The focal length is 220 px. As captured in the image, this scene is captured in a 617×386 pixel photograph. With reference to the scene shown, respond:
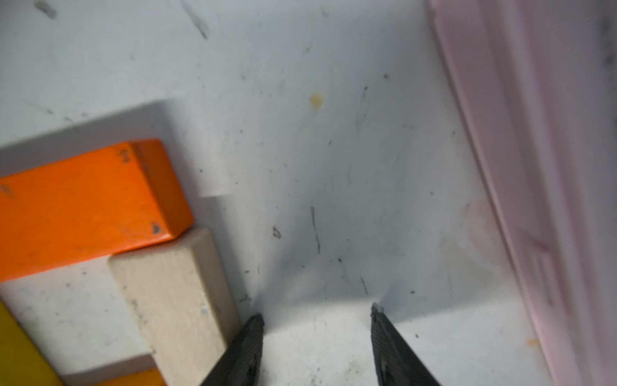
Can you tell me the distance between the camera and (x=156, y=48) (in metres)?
0.07

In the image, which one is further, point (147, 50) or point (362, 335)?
point (362, 335)

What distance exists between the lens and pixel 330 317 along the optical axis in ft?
0.32

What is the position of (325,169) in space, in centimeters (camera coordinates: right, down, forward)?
(0.5, -1.0, 7.9)

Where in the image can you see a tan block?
(174,301)

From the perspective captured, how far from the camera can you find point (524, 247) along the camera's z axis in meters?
0.08

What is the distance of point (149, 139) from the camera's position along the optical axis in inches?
2.76

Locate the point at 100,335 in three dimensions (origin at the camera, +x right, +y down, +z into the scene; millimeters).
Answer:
(-95, 57, 98)

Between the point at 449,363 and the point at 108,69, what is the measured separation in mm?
177

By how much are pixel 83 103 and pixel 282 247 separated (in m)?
0.08

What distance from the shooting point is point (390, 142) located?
0.08 metres

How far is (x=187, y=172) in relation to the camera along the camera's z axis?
78 millimetres

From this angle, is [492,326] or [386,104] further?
[492,326]

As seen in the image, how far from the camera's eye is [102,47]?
0.219 feet

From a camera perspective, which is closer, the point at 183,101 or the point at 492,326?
the point at 183,101

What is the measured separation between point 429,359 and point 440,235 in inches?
2.42

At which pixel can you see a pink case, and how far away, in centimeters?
(534,168), 5.6 centimeters

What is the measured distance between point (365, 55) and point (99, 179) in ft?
0.29

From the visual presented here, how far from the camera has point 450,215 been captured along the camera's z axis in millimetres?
84
